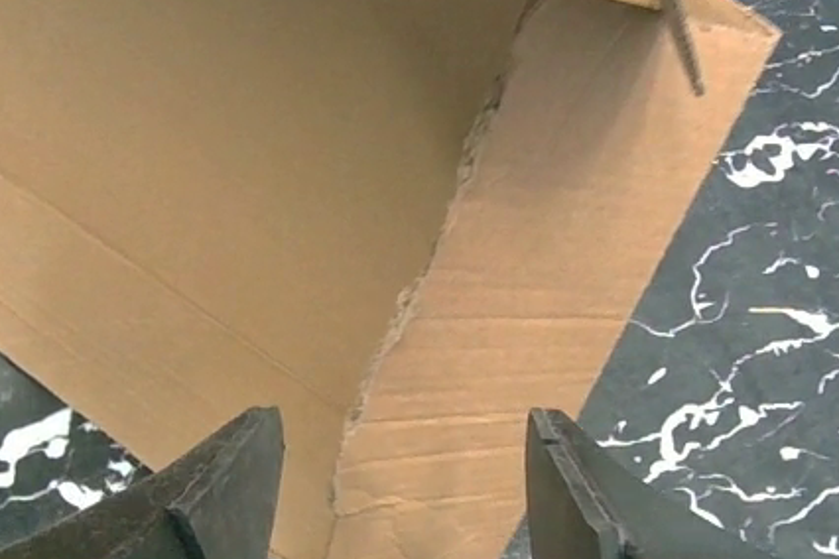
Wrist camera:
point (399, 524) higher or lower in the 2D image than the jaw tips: lower
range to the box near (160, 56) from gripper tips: 201 millimetres
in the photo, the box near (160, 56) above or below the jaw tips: above
